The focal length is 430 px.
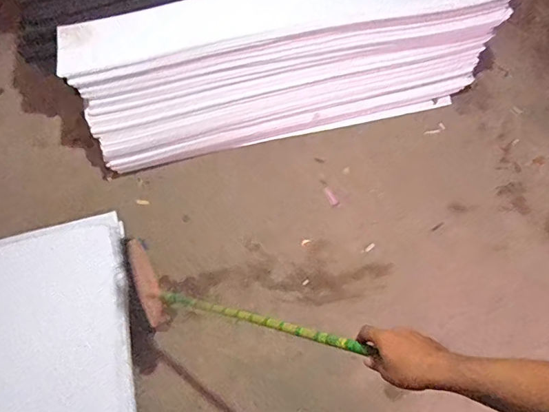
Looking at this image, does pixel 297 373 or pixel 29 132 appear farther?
pixel 29 132

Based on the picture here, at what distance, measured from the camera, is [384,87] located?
168.0 cm

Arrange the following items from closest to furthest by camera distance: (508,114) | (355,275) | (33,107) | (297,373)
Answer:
(297,373), (355,275), (508,114), (33,107)

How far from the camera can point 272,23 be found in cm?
150.3

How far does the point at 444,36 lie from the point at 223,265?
112.0cm

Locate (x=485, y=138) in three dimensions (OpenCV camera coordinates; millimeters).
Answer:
(774, -252, 1655)

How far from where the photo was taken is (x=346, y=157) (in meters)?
1.681

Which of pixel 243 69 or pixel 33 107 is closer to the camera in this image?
pixel 243 69

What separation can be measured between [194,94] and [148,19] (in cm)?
30.3

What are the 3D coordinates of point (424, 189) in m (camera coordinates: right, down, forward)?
(0.542, -0.063, 1.620)

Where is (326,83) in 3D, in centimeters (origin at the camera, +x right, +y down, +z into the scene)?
(19.6, -46.4, 165.1)

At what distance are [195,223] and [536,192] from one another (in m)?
1.213

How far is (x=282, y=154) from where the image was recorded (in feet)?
5.452

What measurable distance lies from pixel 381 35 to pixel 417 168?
498 millimetres

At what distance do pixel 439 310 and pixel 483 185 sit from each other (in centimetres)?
47.4

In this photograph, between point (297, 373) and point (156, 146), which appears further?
point (156, 146)

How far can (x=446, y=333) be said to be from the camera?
4.919 feet

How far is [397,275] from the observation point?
1.554 meters

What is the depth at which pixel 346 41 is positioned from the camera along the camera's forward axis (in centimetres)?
153.3

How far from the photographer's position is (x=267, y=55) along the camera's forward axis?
5.174 feet

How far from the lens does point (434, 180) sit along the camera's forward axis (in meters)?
1.626

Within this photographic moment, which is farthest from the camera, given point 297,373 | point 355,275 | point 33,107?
point 33,107

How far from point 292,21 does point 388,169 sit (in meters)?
0.637
